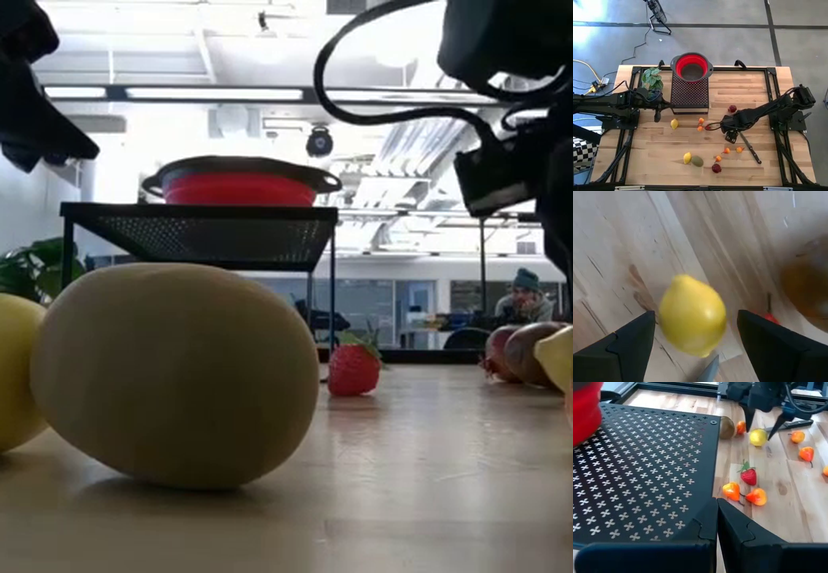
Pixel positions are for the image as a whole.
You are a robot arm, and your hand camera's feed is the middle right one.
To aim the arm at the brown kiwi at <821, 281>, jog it 6.5 cm to the right and 2.5 cm up.
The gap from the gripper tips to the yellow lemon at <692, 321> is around 1.1 cm.
